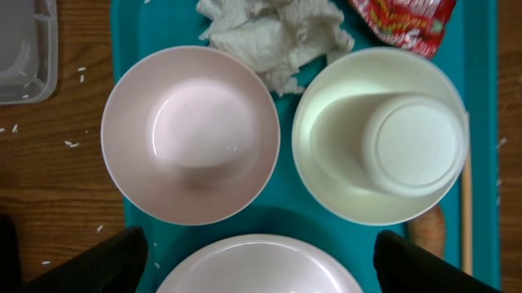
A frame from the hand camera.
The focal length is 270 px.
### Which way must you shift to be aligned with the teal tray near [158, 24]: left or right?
left

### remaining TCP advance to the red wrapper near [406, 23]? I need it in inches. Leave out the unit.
6.0

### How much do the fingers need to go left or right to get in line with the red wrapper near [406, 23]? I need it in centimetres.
right: 11.2

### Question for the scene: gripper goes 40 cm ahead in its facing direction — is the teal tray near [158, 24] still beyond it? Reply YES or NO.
NO

